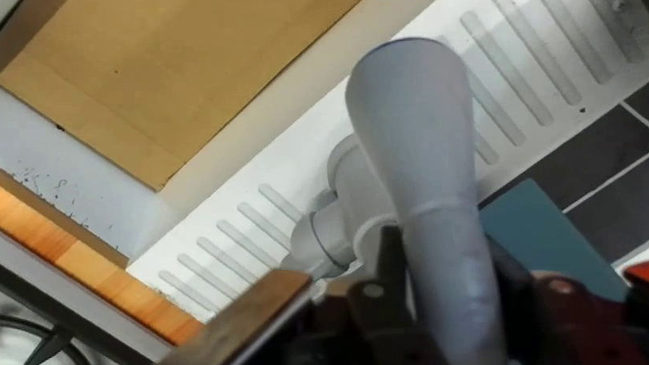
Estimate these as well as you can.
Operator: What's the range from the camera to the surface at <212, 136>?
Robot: 42.7 cm.
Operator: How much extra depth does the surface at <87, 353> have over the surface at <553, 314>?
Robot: 26.8 cm.
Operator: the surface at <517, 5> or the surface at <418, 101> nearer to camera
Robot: The surface at <418, 101>.
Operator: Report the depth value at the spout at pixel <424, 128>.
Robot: 15.4 cm.
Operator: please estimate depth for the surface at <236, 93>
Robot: 41.0 cm.
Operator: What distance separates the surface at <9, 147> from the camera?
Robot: 36.9 cm.
